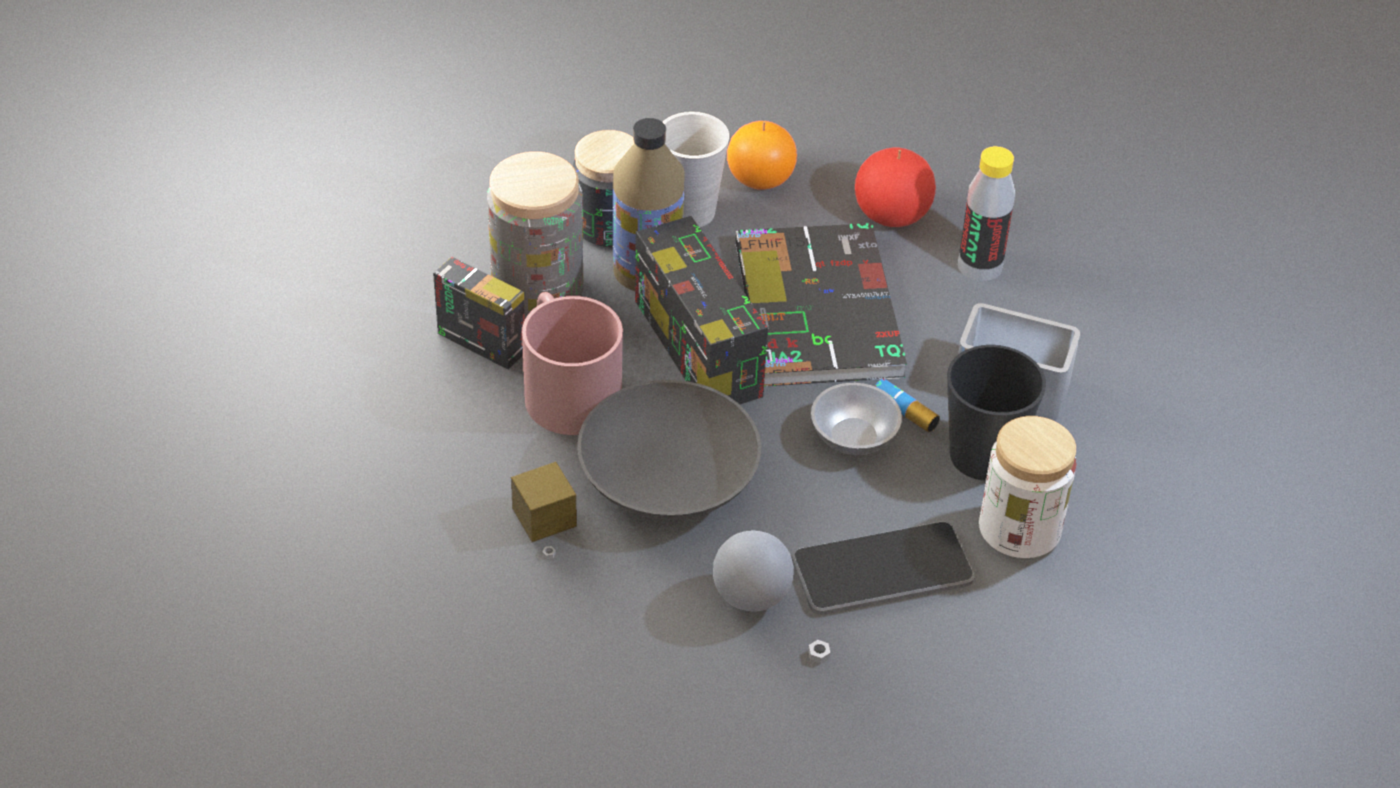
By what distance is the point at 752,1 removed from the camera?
246.9 centimetres

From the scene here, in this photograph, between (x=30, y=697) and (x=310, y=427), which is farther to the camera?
(x=310, y=427)

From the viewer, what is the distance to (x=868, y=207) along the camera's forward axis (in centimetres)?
218.5

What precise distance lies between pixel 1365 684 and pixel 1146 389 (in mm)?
358

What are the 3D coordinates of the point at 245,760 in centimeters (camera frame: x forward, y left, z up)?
(175.8, 35.4, -28.6)

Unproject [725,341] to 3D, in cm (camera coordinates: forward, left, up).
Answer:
(197.3, -2.2, 4.6)

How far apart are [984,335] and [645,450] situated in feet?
1.102

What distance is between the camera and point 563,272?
6.801 ft

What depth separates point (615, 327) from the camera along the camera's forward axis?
1998mm

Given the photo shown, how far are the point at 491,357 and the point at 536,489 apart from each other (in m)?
0.203

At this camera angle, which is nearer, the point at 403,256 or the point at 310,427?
the point at 310,427

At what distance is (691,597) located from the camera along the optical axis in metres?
1.885

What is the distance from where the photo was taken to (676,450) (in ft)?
6.545

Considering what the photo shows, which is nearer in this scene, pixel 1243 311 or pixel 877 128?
pixel 1243 311

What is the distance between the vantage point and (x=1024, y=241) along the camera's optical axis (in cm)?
220.7

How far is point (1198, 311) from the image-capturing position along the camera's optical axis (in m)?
2.145

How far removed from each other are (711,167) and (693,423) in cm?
27.9
